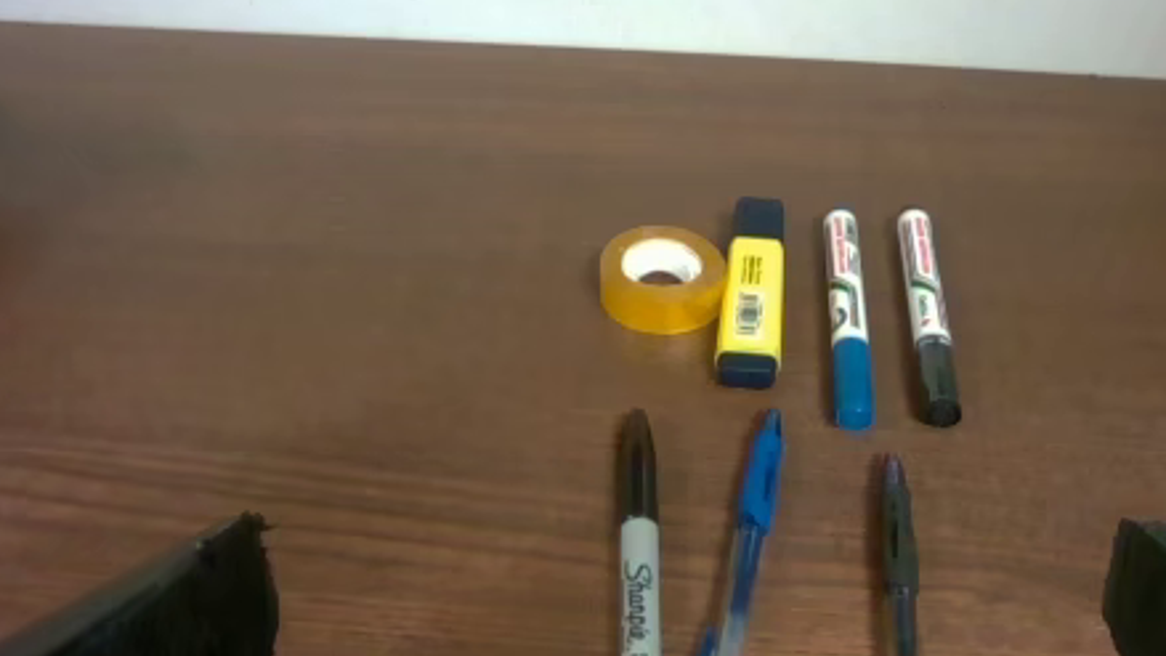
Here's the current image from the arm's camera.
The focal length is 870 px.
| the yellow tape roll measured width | 5 cm |
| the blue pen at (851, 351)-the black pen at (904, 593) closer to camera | the black pen |
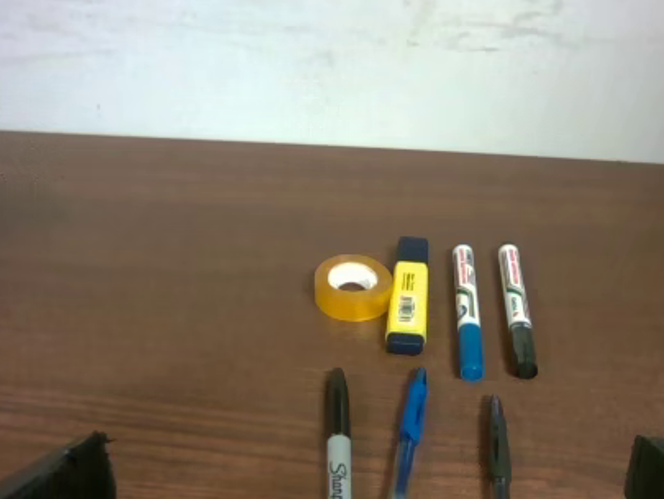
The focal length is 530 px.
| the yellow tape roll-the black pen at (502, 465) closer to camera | the black pen |
